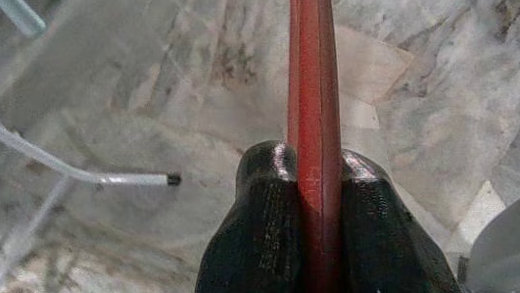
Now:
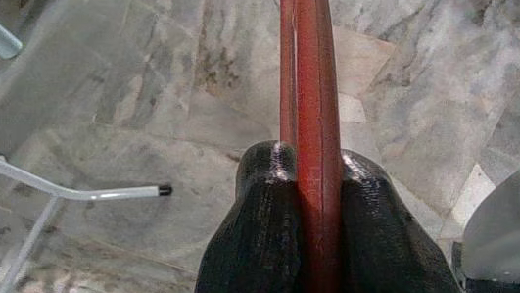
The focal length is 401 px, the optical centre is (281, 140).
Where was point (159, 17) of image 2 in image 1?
[181, 8]
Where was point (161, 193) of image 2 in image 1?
[169, 182]
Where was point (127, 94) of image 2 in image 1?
[144, 82]
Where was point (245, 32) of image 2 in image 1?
[265, 30]
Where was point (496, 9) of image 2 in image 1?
[519, 27]
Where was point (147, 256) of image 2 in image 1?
[151, 243]
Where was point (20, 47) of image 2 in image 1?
[42, 27]
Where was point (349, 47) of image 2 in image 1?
[368, 53]
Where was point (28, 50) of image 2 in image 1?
[51, 30]
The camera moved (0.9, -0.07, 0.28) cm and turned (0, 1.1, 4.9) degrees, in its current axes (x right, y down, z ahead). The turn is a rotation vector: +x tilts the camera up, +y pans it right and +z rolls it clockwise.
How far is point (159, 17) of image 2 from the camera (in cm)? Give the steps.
Same point in image 1: (181, 8)
Lens distortion: small
With the camera's turn undone = (181, 8) rotated by (0, -1.1, -4.9) degrees = (162, 17)
Parallax in x = 162 - 159 = 3 px, too small to triangulate
Estimated depth ≈ 133.8 cm
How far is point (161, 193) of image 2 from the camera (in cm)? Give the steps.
Same point in image 1: (169, 182)
Lens distortion: small
With the camera's turn undone = (169, 182) rotated by (0, -1.1, -4.9) degrees = (165, 192)
Parallax in x = 165 - 161 = 4 px, too small to triangulate
Estimated depth ≈ 93.9 cm
